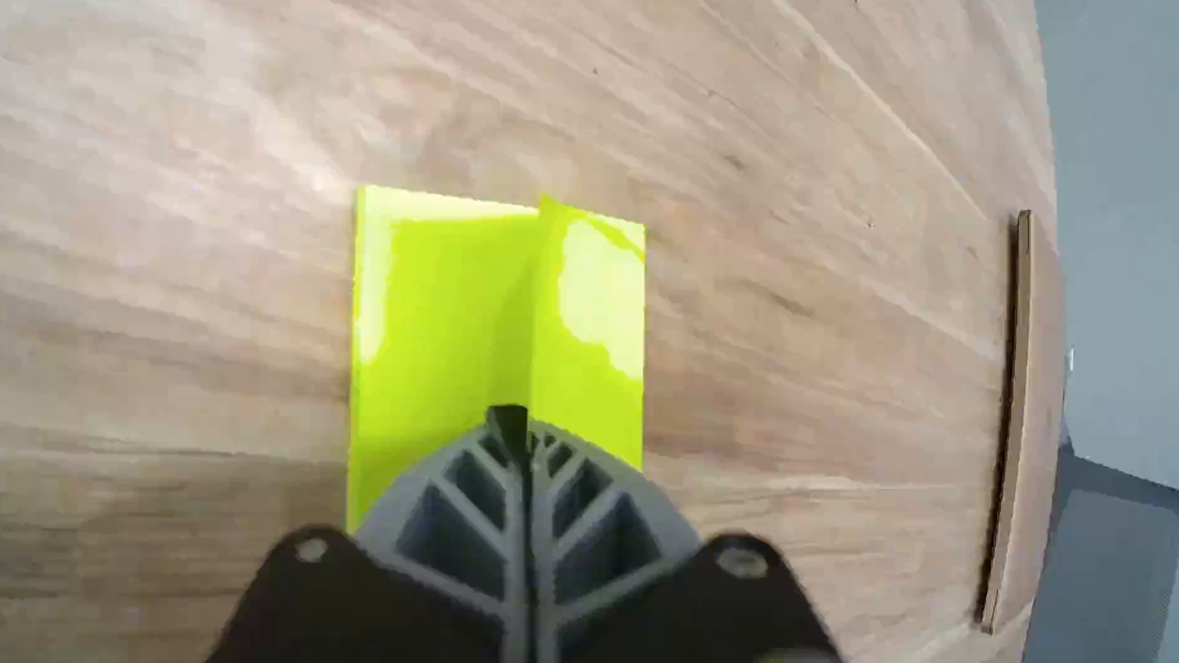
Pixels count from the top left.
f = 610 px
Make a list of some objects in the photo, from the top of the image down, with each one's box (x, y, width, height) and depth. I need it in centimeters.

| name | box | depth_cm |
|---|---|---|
| yellow sticky note pad | [348, 187, 297, 341] | 12.9 |
| brown wooden board | [980, 211, 85, 422] | 39.1 |

